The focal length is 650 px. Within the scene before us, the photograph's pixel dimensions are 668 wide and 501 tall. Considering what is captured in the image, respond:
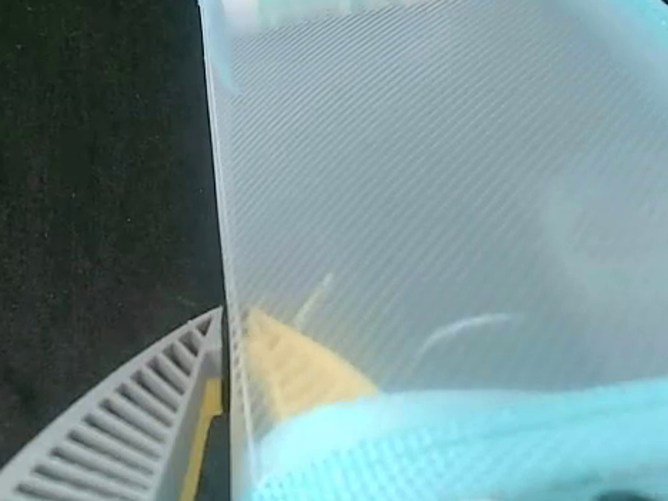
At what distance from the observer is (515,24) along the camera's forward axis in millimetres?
228

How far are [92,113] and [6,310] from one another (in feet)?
0.273

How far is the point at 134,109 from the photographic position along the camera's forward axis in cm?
22.5

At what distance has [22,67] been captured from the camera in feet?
0.718

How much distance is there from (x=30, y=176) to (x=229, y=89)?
0.079 meters

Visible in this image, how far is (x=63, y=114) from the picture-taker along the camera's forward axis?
224mm

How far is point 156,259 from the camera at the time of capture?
24.0 centimetres

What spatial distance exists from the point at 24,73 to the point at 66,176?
38 mm

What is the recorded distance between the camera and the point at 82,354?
0.249 metres

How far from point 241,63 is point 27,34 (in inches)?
2.88

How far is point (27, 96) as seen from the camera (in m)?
0.222

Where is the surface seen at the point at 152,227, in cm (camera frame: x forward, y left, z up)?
(23.7, 6.7, 0.8)

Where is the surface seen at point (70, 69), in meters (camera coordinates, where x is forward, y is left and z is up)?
(0.220, 0.091, 0.063)

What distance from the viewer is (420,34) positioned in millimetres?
228

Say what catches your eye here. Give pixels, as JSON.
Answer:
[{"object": "translucent pouch", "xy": [471, 201]}]
